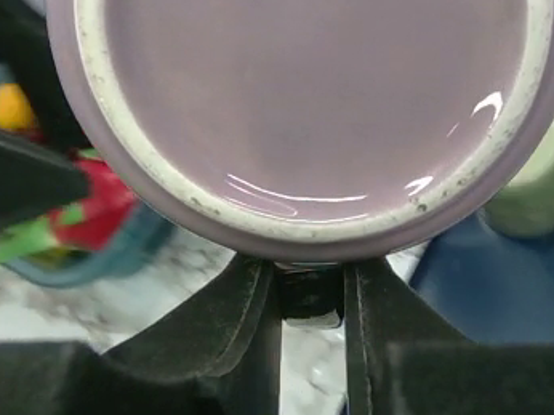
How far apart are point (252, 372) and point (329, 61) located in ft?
0.148

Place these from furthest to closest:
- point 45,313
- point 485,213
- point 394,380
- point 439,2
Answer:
point 45,313 → point 485,213 → point 439,2 → point 394,380

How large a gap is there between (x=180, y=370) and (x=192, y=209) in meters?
0.035

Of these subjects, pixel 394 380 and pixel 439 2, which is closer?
pixel 394 380

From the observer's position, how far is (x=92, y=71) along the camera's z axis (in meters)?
0.092

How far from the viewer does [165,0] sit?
0.090 m

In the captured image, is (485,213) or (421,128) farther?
(485,213)

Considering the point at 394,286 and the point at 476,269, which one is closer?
the point at 394,286

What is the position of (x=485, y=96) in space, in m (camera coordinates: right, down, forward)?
(0.032, -0.017, 0.093)

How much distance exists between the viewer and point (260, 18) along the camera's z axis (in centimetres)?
9.0

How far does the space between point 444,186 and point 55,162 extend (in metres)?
0.151

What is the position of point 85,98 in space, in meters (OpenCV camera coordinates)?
(-0.028, -0.016, 0.096)

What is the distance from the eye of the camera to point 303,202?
0.100m

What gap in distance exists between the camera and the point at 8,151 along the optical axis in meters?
0.210

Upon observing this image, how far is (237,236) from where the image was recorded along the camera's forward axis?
10.2 centimetres

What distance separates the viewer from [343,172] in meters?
0.099

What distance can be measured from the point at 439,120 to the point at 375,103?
1.0 cm

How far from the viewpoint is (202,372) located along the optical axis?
68mm

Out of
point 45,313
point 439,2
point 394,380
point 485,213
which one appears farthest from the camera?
point 45,313

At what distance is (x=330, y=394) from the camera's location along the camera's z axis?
0.505 m

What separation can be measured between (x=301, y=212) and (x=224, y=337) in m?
0.025

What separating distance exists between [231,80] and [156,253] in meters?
0.556

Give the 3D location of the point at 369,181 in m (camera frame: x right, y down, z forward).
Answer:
(0.015, -0.004, 0.099)
